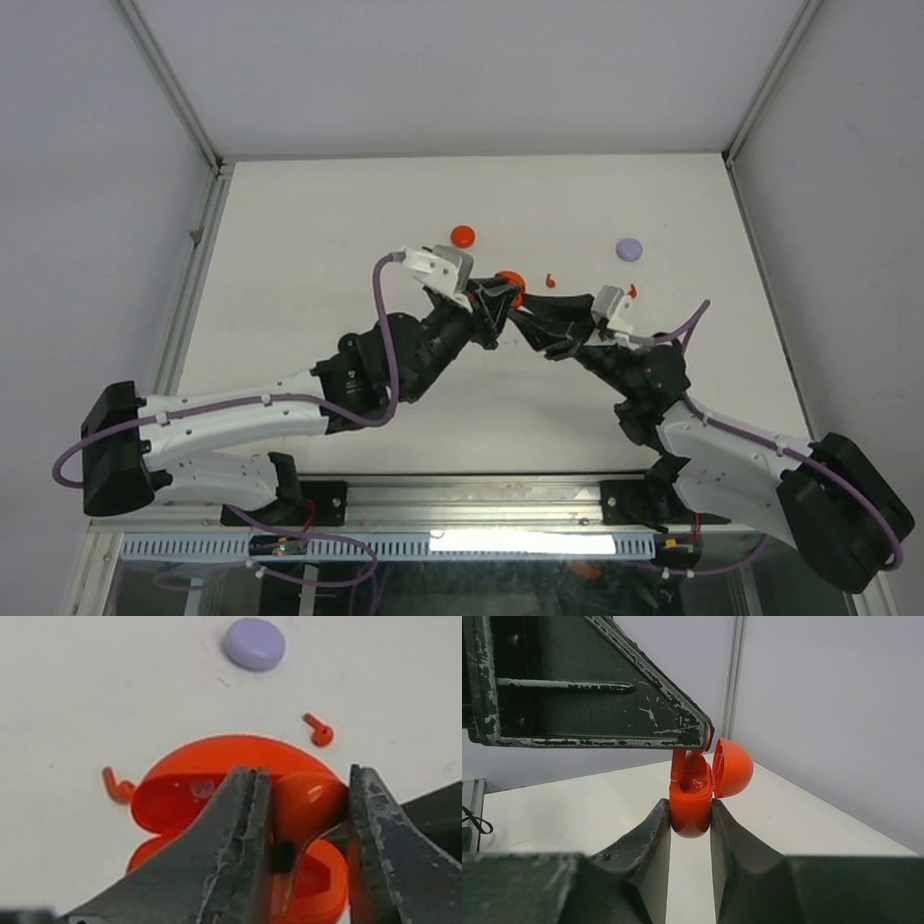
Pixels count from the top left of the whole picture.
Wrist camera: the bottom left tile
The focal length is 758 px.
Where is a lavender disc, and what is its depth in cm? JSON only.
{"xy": [254, 643], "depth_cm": 60.7}
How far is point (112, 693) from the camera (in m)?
0.555
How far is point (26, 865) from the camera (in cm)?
44.8
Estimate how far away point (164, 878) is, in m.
0.090
